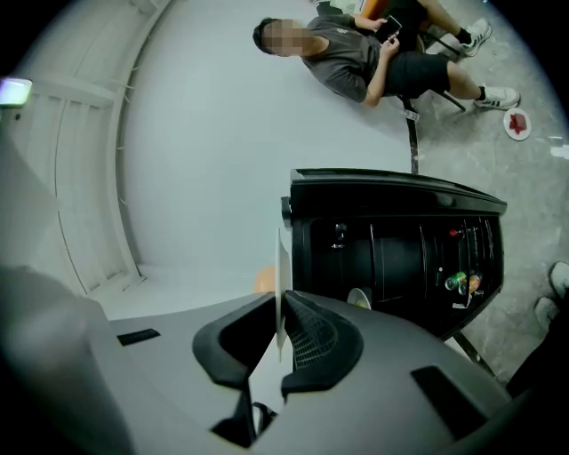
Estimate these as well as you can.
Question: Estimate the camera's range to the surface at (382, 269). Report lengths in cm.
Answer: Roughly 48.5 cm from the viewpoint.

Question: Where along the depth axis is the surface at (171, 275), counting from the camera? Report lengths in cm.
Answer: Approximately 103.1 cm.

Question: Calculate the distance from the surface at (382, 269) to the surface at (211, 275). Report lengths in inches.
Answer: About 46.3 in, straight-line.

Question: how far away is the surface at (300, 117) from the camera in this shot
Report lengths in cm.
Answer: Around 69.6 cm.

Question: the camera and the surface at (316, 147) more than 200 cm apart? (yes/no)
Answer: no

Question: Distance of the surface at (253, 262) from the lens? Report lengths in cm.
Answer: Roughly 96.3 cm.

